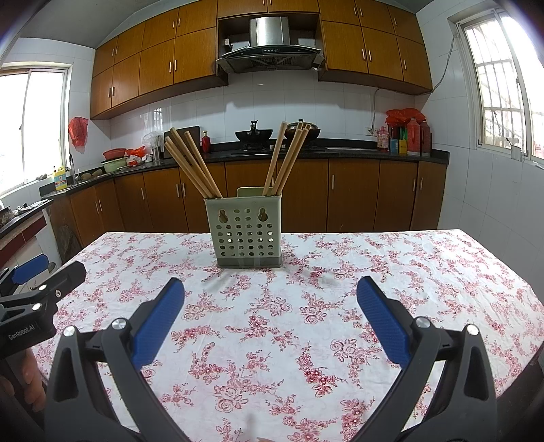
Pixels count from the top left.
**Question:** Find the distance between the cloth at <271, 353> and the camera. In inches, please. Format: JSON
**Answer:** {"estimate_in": 8.8}

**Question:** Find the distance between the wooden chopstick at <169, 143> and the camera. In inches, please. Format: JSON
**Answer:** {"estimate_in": 10.7}

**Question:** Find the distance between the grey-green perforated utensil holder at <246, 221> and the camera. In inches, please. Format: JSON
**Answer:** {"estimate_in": 14.3}

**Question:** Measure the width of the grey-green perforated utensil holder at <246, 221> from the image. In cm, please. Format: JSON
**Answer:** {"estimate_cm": 12.9}

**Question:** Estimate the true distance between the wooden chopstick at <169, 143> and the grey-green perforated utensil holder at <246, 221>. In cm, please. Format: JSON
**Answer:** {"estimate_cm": 18.6}

